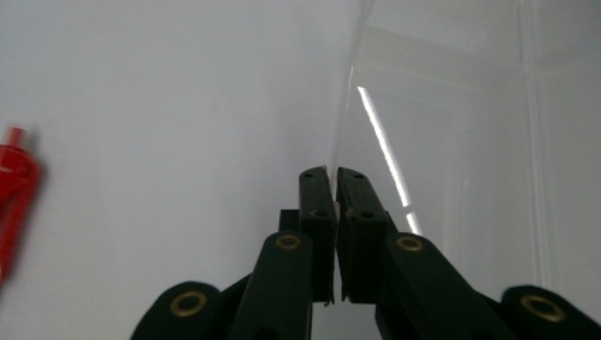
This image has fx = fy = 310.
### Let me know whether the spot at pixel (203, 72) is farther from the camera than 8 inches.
No

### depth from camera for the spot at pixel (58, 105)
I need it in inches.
5.3 inches

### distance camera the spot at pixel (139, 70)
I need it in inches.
5.8 inches

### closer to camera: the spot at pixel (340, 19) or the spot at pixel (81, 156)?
The spot at pixel (81, 156)

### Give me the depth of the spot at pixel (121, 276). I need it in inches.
4.6 inches

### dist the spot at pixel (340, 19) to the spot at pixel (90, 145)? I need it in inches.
5.8 inches

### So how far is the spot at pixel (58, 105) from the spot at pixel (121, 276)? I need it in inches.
3.2 inches

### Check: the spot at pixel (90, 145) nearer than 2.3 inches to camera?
No

